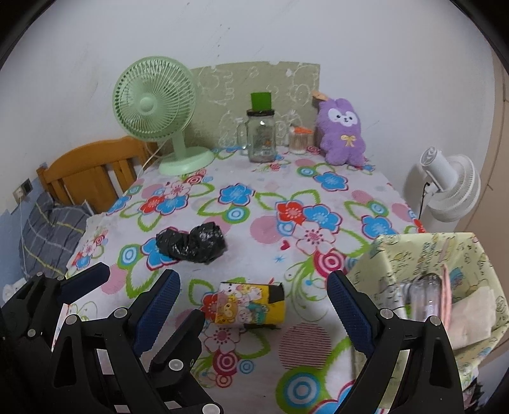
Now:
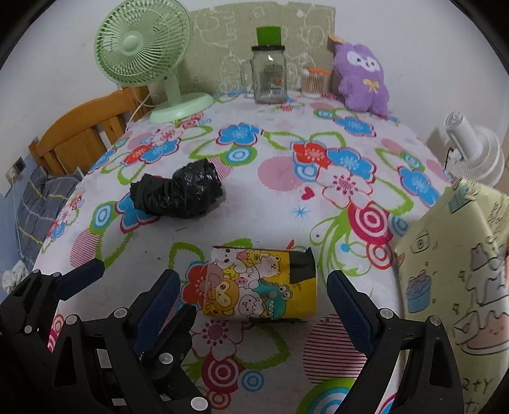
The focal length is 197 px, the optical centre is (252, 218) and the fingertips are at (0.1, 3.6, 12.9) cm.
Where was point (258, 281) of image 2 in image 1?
[249, 302]
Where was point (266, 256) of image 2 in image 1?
[254, 288]
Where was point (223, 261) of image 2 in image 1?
[227, 291]
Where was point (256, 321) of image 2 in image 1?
[248, 327]
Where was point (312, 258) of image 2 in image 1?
[282, 289]
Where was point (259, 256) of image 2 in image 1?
[250, 288]
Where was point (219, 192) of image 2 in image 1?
[223, 245]
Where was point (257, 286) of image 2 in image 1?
[248, 305]
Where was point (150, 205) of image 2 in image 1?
[173, 252]
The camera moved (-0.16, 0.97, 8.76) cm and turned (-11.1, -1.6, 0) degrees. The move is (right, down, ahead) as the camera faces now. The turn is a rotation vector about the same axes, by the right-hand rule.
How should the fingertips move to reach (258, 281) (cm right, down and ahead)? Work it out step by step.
In image 1: (249, 302)
Lens distortion: too large to triangulate
Estimated depth ≈ 12.0 cm
Right of the camera ≈ 0.4 cm
Down from the camera ≈ 4.0 cm
Offset = (right, down, depth) − fingertips = (0.4, 4.0, 12.0) − (0.1, 3.6, 12.9) = (0.3, 0.4, -0.9) cm
Would the fingertips close on that exact spot? yes
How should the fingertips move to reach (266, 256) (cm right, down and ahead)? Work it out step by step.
In image 1: (254, 288)
Lens distortion: small
Without the rotation = (254, 288) rotated by (11.1, 1.6, 0) degrees = (259, 247)
Disparity in y = 247 − 256 = -9 px, too small to triangulate
Estimated depth ≈ 13.1 cm
Right of the camera = (x − centre x) × depth ÷ focal length = (266 − 252) × 13.1 ÷ 197 = 0.9 cm
Down from the camera = (y − centre y) × depth ÷ focal length = (256 − 218) × 13.1 ÷ 197 = 2.5 cm
Offset = (right, down, depth) − fingertips = (0.9, 2.5, 13.1) − (0.1, 3.6, 12.9) = (0.8, -1.1, 0.2) cm
Would the fingertips close on that exact spot? yes
